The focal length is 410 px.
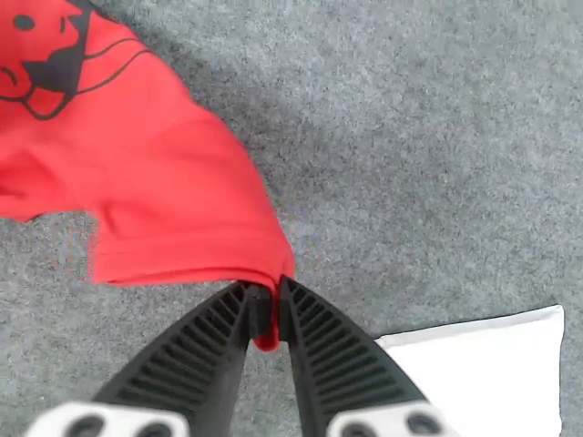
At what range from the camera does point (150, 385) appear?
0.084 metres

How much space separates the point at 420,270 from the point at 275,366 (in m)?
0.133

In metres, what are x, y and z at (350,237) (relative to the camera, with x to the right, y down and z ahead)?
(0.037, 0.014, 0.308)

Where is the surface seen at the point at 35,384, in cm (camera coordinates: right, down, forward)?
(-16.8, 10.5, 26.0)

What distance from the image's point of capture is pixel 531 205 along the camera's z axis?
349 mm

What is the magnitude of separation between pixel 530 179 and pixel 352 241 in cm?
16.6

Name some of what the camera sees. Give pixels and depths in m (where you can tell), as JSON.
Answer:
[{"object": "red shirt", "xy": [136, 173]}, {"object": "white sheet", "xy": [484, 372], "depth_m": 0.331}]

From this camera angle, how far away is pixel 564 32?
13.62 inches

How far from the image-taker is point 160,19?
0.880ft

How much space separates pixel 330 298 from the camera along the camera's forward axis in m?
0.308

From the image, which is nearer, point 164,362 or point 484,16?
point 164,362

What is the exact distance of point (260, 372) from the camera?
0.973ft

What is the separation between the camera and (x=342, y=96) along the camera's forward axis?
0.302 m

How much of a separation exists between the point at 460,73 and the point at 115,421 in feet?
1.096

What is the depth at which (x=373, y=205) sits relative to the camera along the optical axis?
1.023 ft

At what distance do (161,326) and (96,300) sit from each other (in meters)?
0.045

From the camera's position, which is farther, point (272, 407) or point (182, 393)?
point (272, 407)
